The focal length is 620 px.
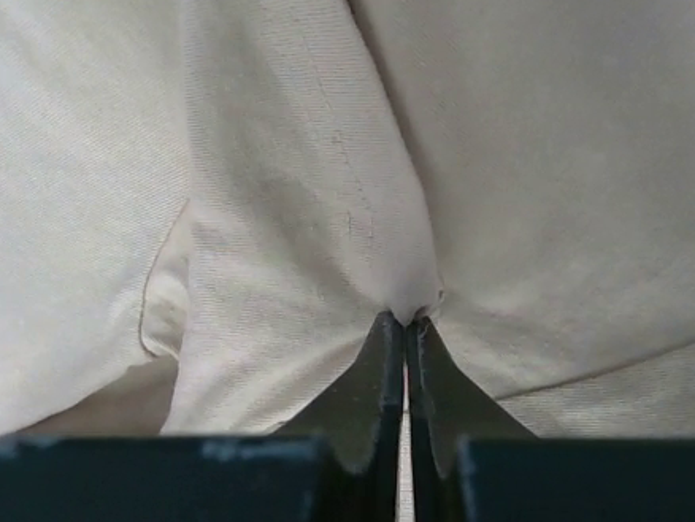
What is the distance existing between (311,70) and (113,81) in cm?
5.4

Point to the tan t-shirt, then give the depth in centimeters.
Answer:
(613,100), 11.9 centimeters

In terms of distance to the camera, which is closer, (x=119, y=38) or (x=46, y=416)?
(x=119, y=38)

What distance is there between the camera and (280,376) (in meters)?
0.178

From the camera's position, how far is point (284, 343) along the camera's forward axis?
0.560 ft

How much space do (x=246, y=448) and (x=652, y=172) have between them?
116mm

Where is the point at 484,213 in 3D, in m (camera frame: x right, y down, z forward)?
(0.031, -0.011, 0.139)

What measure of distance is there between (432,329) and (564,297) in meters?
0.036

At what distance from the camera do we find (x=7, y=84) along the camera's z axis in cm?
16.9

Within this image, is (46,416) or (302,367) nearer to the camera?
(302,367)

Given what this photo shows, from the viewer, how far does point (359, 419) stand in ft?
0.284

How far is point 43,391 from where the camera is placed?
9.09 inches

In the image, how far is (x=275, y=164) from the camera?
0.147m

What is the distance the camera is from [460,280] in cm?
15.2

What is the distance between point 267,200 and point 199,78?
3.1 cm

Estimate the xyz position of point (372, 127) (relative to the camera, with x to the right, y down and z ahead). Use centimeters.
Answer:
(0.5, -2.9, 13.5)

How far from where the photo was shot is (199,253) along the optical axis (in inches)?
6.42

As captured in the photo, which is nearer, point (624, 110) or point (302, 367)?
point (624, 110)
